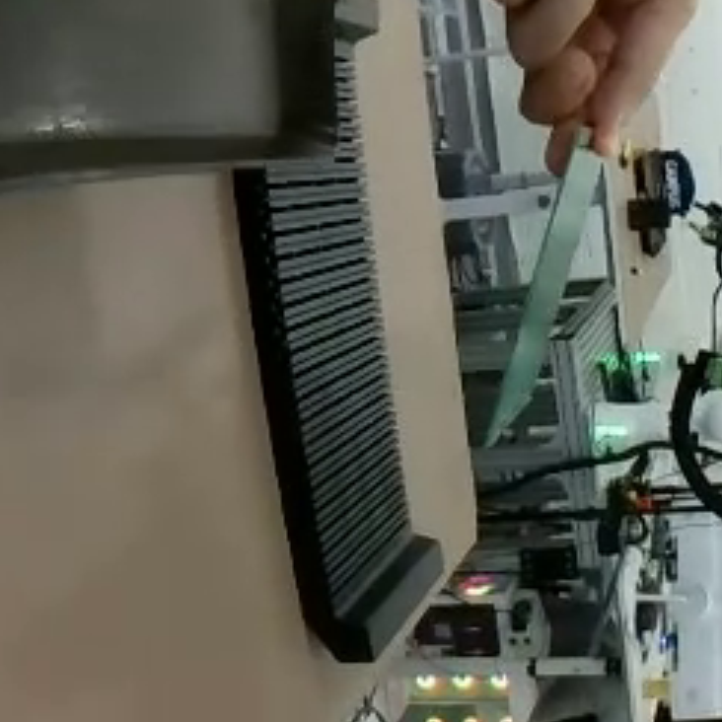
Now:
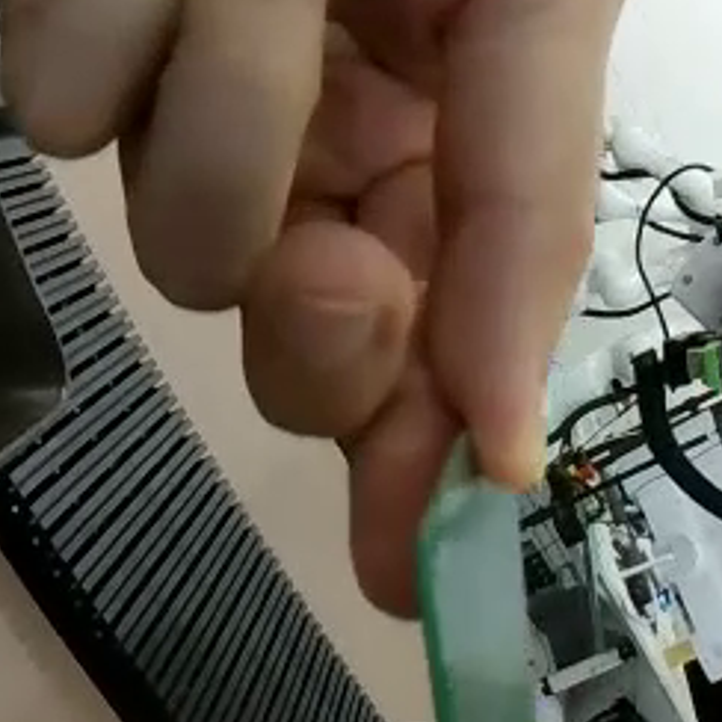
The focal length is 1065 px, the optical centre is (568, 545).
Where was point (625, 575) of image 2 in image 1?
[639, 599]
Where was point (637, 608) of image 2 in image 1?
[637, 631]
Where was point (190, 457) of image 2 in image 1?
[365, 292]
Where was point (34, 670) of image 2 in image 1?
[235, 353]
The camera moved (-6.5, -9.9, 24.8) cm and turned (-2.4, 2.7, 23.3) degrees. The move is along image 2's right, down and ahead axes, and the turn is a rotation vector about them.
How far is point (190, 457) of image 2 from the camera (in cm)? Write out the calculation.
In image 1: (365, 292)
Lens distortion: too large to triangulate
Depth: about 55.4 cm
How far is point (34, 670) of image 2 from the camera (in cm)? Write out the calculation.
In image 1: (235, 353)
Lens distortion: too large to triangulate
Depth: about 38.8 cm
